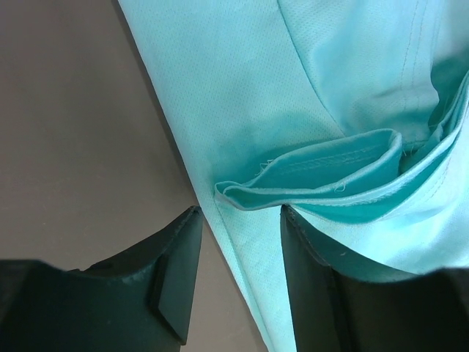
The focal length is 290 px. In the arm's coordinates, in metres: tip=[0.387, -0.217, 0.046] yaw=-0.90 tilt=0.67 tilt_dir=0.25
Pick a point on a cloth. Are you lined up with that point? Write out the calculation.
Cloth: at (325, 108)
Going straight down, the gripper lands at: (236, 209)
Error right in the picture ≈ 0.055 m
Error up in the picture ≈ 0.052 m
Picture right, in the arm's axes = (cos(yaw), sin(yaw)) = (cos(-0.90), sin(-0.90)) = (0.622, -0.783)
Picture up, in the arm's axes = (-sin(yaw), cos(yaw)) = (0.783, 0.622)
Move = error right × picture right + error up × picture up = 0.055 × (0.622, -0.783) + 0.052 × (0.783, 0.622) = (0.075, -0.011) m
Goal = tip + move = (0.387, -0.217) + (0.075, -0.011) = (0.462, -0.228) m
Distance to move = √(0.075² + (-0.011)²) = 0.076 m
Lined up (within 0.02 m)? 0.076 ≥ 0.02, so no
